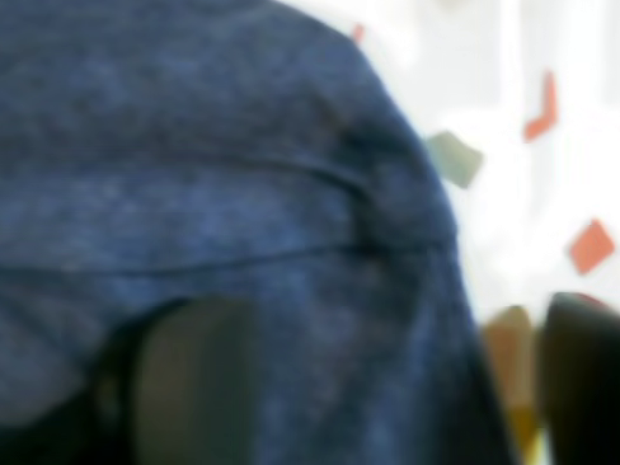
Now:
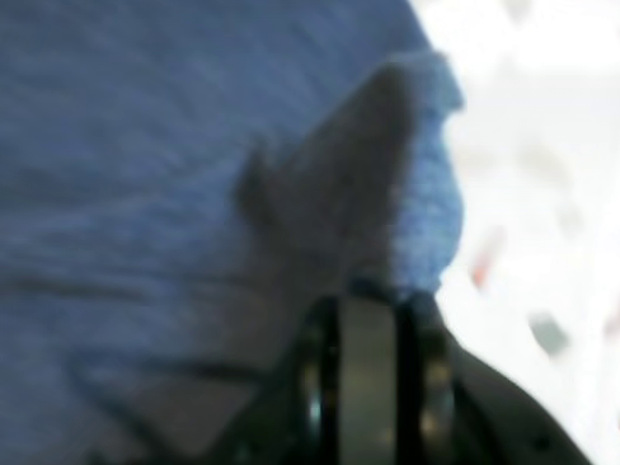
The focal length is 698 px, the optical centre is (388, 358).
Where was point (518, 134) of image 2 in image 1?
out of view
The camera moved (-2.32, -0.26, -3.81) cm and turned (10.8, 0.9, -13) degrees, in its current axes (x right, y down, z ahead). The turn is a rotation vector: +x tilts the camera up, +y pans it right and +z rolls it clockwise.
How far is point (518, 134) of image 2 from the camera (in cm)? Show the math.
Match in image 1: out of view, so can't triangulate
Depth by eye: about 15.9 cm
